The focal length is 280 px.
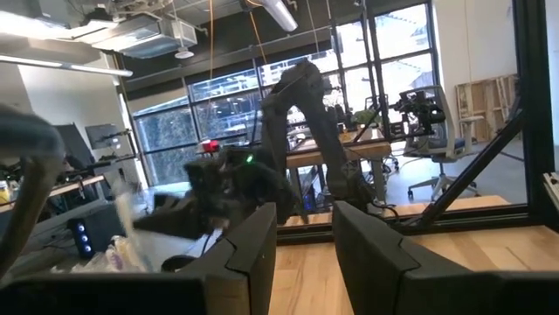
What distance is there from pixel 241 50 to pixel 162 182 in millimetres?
2751

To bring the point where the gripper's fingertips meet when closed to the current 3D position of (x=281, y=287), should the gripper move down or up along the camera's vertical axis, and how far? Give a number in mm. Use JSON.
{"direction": "down", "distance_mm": 223}

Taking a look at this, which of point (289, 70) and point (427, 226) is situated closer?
point (289, 70)

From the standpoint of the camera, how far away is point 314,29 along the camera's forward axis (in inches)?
160.99

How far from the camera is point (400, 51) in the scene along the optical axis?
384.9 centimetres

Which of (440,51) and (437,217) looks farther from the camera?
(440,51)

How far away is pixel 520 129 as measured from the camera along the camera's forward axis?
0.540 meters

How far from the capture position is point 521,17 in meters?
0.508

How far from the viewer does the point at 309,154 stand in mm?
1948

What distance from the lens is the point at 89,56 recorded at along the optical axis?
13.933 feet

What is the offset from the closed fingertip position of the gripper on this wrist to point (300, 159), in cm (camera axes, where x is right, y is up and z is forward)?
(12.1, 2.3, 178.5)

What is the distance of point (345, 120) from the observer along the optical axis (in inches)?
90.23

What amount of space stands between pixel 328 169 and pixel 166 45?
459.3cm

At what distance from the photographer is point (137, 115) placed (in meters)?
5.036

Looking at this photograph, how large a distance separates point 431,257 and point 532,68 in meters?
0.647

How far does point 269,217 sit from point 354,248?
2.7 cm

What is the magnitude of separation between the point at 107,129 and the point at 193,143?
1465 millimetres

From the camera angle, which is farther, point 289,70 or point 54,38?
point 54,38

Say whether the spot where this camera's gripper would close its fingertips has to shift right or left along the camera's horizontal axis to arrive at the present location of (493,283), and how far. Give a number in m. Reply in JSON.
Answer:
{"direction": "right", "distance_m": 0.018}

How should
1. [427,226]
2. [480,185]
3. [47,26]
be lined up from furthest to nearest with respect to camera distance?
1. [47,26]
2. [480,185]
3. [427,226]

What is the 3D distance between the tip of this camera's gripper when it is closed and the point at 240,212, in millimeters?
302

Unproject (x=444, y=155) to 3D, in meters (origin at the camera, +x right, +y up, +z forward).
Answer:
(1.476, 0.044, 2.548)

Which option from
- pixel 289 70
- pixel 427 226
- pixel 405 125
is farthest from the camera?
pixel 405 125

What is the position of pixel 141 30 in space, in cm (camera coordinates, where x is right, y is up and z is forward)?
(-189.1, 175.0, 378.1)

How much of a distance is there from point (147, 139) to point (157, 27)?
79.41 inches

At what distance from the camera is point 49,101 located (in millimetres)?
3944

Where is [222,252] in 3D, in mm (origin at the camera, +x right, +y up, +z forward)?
(-14, -22, 67)
